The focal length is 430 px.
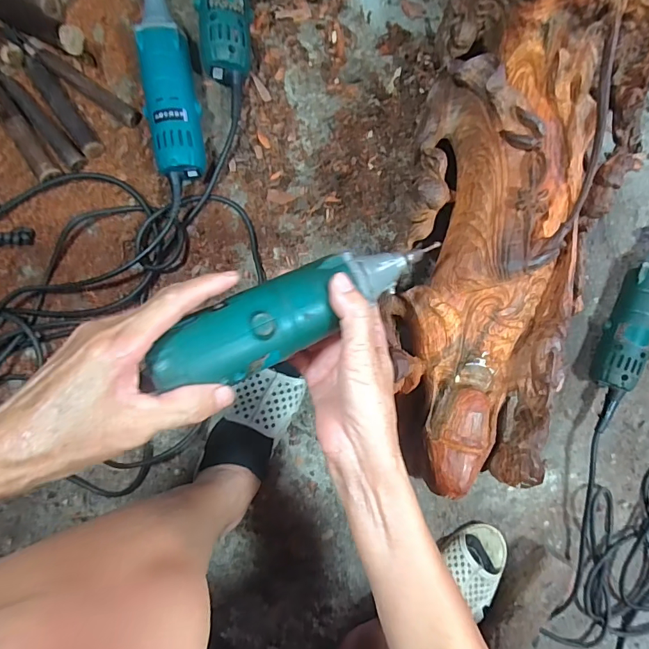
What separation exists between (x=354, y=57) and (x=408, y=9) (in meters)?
0.087

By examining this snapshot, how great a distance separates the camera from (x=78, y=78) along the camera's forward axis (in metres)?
0.534

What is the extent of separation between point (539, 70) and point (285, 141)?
0.923 ft

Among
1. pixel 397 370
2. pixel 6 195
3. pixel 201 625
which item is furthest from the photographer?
pixel 6 195

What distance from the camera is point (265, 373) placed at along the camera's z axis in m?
0.506

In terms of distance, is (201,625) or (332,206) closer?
(201,625)

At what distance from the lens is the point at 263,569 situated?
54.0 cm

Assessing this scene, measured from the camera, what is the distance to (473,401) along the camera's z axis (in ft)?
1.226

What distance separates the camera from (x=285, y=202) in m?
0.540

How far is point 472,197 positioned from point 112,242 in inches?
16.12

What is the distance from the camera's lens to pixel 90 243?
539mm

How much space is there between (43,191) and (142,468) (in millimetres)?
341

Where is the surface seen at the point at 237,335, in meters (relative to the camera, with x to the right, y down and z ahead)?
(-0.052, 0.008, 0.268)

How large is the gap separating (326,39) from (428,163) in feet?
0.814

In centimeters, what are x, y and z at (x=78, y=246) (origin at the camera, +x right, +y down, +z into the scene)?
(-28.5, -8.8, 53.9)

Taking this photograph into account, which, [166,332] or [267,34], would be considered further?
[267,34]

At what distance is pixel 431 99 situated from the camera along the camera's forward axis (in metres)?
0.422

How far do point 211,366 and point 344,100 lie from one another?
1.363 ft

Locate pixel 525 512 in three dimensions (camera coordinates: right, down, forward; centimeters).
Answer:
(26.6, 25.0, 53.5)

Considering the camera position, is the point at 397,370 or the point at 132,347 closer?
the point at 132,347

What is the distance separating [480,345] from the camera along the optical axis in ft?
1.254

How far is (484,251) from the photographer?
0.360 metres

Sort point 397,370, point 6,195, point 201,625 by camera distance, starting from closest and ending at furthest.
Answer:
point 201,625 < point 397,370 < point 6,195
